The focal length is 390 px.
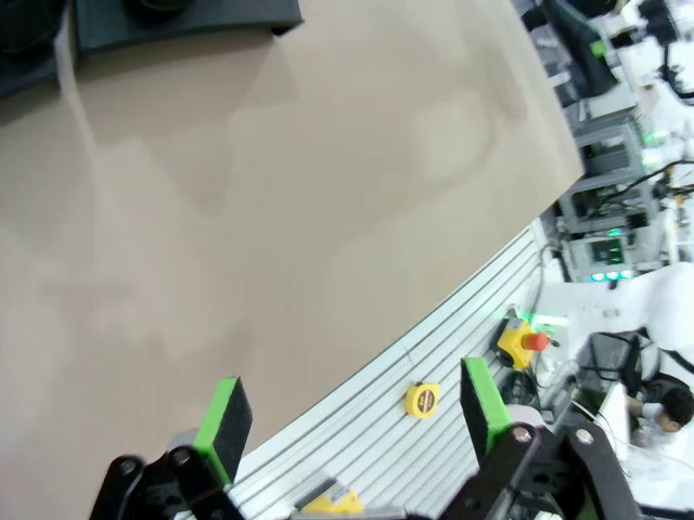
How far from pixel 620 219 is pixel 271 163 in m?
2.625

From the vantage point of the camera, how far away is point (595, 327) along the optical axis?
0.728 metres

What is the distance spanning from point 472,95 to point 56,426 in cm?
68.4

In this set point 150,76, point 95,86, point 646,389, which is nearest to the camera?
point 95,86

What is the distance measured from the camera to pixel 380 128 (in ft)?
1.501

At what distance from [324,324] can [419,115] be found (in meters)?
0.306

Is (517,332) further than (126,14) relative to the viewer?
Yes

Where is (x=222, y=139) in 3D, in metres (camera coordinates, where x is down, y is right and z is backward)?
(-0.121, -0.118, -0.348)

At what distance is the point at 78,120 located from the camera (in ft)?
0.887

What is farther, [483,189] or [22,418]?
[483,189]

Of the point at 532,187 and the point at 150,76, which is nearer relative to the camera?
the point at 150,76

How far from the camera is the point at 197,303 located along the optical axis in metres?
0.326

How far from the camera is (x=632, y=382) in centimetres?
228.3

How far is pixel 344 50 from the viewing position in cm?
43.7

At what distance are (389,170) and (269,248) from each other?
18.2cm

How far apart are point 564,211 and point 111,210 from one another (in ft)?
9.358

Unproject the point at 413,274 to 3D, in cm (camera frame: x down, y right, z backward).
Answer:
(0.9, 7.9, -46.7)

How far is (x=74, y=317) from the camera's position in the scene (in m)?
0.264

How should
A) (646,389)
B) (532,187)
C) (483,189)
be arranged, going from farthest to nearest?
(646,389) → (532,187) → (483,189)

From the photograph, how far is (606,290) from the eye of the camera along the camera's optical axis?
706mm

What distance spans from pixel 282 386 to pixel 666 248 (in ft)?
8.539

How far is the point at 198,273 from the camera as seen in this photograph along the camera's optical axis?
1.077 ft

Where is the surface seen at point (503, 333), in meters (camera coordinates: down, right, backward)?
(0.134, 0.313, -0.745)
